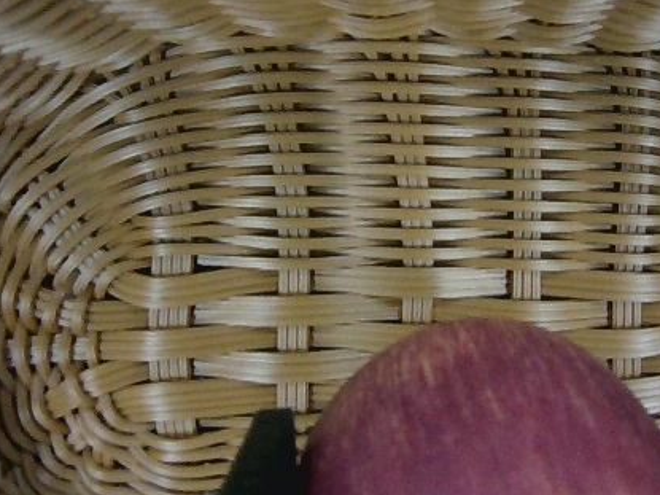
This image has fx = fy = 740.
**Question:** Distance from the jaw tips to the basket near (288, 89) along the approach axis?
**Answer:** 4.4 cm

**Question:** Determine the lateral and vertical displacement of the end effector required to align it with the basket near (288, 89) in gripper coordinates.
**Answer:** left: 4.9 cm and up: 7.3 cm

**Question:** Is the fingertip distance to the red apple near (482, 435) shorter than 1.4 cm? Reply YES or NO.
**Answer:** NO

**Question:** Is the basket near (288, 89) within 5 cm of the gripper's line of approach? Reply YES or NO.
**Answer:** NO

